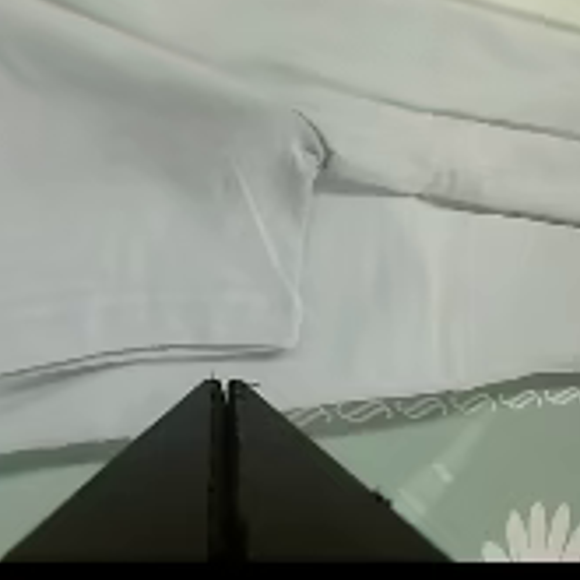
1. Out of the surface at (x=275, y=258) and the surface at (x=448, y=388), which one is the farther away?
The surface at (x=448, y=388).
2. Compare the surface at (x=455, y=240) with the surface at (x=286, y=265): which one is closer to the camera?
The surface at (x=286, y=265).
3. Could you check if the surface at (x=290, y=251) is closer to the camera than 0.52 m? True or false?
True.
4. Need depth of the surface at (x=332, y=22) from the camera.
0.368 m.
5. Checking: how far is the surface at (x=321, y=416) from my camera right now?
0.361 m.
